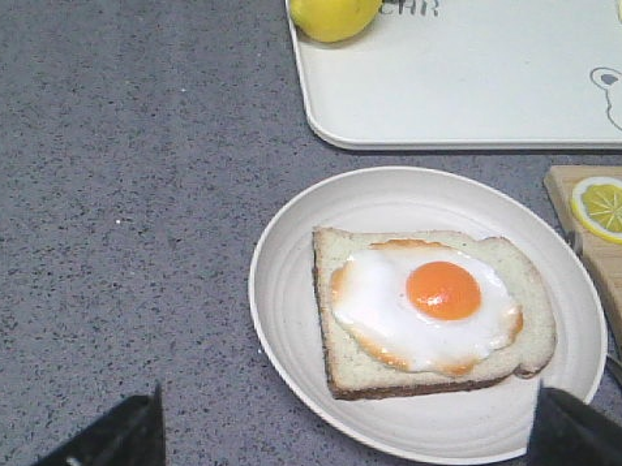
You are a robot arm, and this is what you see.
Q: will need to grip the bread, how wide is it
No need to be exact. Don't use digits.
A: Thirteen centimetres.
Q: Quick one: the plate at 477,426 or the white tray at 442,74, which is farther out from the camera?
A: The white tray.
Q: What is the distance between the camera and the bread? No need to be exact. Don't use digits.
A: Thirty-two centimetres.
